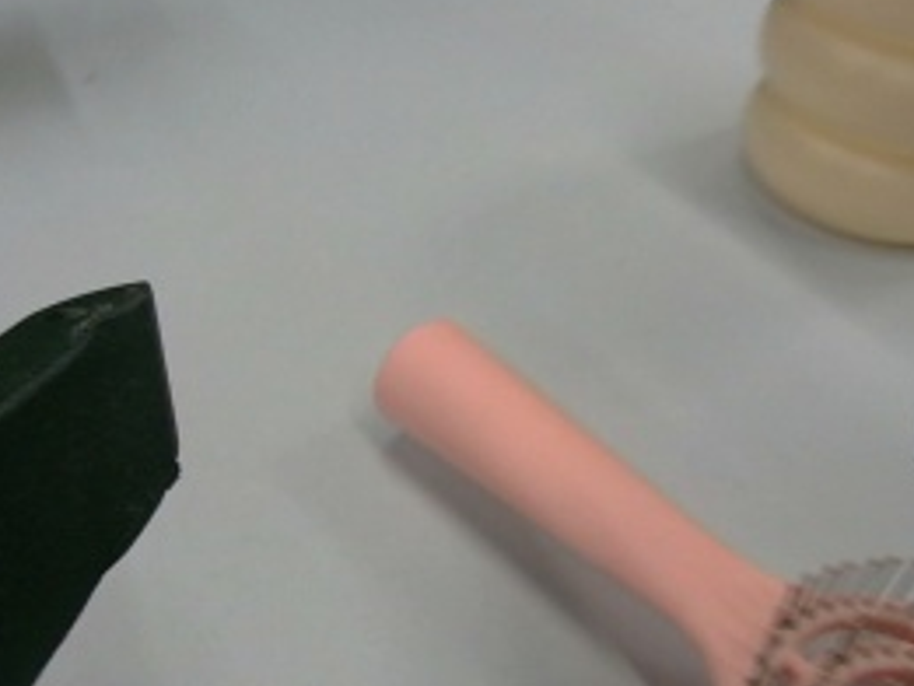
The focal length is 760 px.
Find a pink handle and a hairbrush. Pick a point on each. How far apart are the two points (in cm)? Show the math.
Pink handle: at (460, 400), depth ≈ 17.9 cm
Hairbrush: at (866, 652), depth ≈ 13.7 cm
Gap in the image plane ≈ 8.6 cm
Depth gap = 17.9 - 13.7 = 4.2 cm
Distance = √(gap in the image plane² + depth gap²) = √(8.6² + 4.2²) = 9.6 cm
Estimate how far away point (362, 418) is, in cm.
21.1
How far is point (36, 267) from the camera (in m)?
0.27
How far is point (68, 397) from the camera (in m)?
0.07
